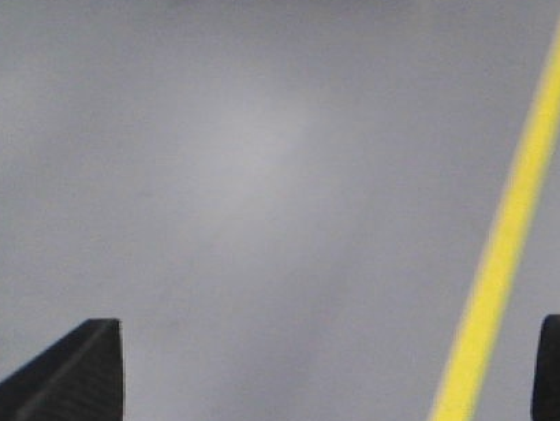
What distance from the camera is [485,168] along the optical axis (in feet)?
4.951

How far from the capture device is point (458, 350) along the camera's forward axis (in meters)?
1.231

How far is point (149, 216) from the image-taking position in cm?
150.2

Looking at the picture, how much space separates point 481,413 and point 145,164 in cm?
92.0

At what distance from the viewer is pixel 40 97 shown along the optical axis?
1.786m

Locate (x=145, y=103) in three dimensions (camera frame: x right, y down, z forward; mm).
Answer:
(-340, -274, 1743)

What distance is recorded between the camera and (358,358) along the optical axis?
1239mm

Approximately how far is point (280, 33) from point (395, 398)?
110.7 cm

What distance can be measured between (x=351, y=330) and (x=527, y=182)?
1.785 feet

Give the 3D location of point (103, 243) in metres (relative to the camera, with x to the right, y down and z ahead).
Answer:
(-0.371, 0.070, 1.463)

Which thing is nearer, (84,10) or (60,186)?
(60,186)

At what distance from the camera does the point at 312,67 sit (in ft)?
5.852

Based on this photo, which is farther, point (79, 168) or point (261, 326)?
point (79, 168)

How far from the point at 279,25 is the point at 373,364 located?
107.7 cm

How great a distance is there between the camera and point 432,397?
117.9 centimetres

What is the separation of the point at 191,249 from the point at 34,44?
89.6 cm

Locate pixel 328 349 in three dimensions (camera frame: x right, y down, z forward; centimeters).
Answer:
(9.1, 25.8, 125.7)

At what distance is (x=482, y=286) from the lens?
4.311 ft

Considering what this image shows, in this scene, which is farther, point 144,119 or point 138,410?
point 144,119

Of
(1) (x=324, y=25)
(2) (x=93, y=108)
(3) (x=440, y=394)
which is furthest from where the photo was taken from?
(1) (x=324, y=25)

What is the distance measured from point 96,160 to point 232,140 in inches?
12.65

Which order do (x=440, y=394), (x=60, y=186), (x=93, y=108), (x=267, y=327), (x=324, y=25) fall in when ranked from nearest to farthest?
(x=440, y=394) < (x=267, y=327) < (x=60, y=186) < (x=93, y=108) < (x=324, y=25)

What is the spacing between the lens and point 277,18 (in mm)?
1939
